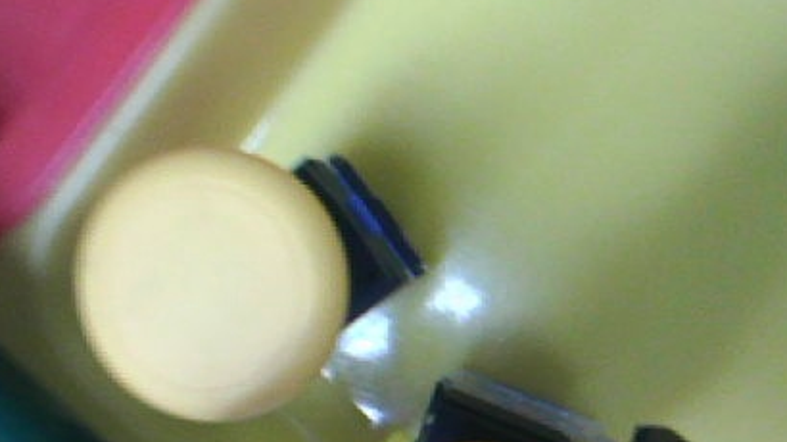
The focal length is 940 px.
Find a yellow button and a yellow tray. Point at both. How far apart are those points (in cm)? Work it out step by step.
Yellow button: pixel (212, 287), depth ≈ 13.3 cm
Yellow tray: pixel (676, 83), depth ≈ 19.5 cm
Gap across the image ≈ 9.2 cm
Depth gap = 19.5 - 13.3 = 6.2 cm
Total distance = sqrt(gap across the image^2 + depth gap^2) = sqrt(9.2^2 + 6.2^2) = 11.1 cm
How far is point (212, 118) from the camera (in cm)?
19.6
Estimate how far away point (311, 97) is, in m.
0.207
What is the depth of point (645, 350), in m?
0.197
